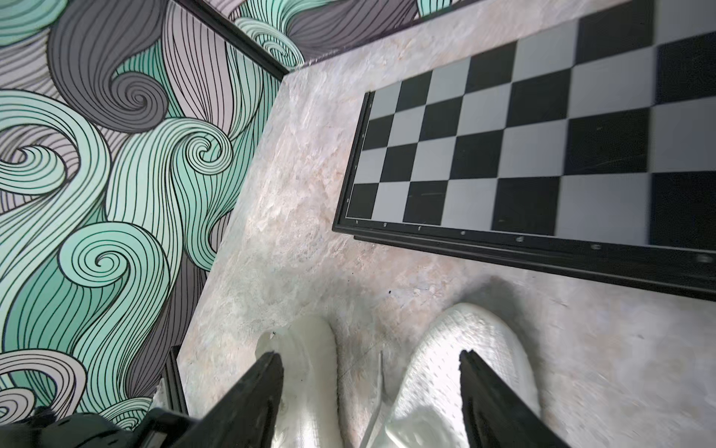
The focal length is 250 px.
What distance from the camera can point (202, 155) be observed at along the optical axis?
61.7 centimetres

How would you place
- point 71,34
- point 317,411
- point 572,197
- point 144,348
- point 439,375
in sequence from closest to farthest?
point 572,197 → point 439,375 → point 317,411 → point 71,34 → point 144,348

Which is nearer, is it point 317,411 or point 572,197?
point 572,197

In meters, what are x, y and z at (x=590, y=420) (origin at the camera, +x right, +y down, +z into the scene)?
(0.130, 0.107, 0.144)

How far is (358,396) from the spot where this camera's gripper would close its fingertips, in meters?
0.192

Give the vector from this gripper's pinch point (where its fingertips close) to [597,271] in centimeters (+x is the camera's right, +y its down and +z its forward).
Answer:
(12.4, -2.5, 3.9)

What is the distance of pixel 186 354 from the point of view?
58.0cm

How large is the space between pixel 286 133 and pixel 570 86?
49.4 cm

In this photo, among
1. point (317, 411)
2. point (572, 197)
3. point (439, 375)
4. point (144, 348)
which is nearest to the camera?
point (572, 197)

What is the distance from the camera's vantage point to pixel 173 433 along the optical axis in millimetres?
190

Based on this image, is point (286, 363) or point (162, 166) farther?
point (162, 166)

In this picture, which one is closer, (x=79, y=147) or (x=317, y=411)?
(x=317, y=411)

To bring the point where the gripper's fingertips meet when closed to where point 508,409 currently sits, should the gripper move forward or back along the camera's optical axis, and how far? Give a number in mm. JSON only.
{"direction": "back", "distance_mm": 28}

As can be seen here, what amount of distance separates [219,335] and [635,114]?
24.72 inches

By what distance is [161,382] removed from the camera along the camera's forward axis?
61.6cm

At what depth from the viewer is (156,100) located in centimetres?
54.2

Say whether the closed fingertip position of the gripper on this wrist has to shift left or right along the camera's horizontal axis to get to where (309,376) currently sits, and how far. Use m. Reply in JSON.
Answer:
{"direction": "left", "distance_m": 0.056}

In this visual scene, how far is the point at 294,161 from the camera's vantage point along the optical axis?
482mm

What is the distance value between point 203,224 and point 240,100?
310 millimetres

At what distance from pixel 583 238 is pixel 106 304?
0.814m

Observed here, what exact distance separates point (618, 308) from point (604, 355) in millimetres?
27

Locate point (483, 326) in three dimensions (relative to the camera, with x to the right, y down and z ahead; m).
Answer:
(0.079, 0.066, 0.168)

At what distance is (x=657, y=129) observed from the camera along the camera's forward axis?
0.429 feet

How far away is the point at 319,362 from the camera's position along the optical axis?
258 mm

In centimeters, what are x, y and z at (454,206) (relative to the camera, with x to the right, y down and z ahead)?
(6.9, -1.0, 19.2)

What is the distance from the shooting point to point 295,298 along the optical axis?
0.367m

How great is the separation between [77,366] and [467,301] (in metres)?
0.801
